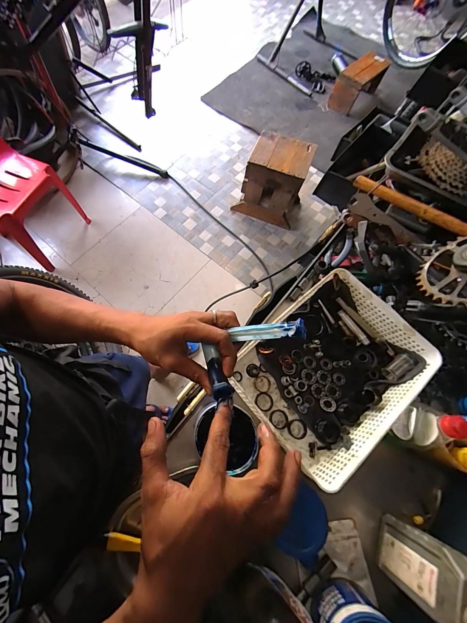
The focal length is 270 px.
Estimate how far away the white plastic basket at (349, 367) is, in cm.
51.9
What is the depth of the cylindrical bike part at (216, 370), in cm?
32.0
